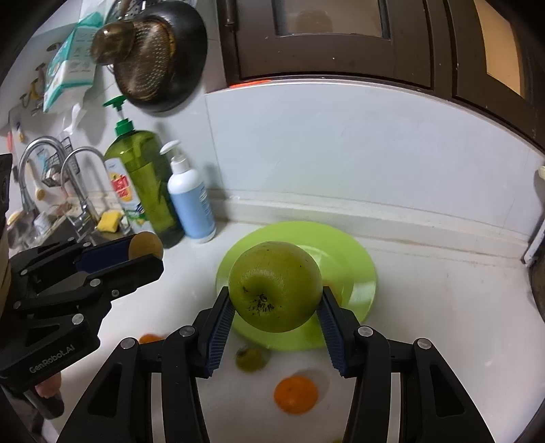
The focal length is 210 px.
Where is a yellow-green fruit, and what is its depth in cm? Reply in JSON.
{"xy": [275, 280], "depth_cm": 9.1}
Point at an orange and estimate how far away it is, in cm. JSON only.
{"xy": [296, 394], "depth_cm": 14.8}
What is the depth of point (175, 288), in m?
0.29
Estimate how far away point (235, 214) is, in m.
0.40
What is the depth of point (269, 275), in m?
0.09
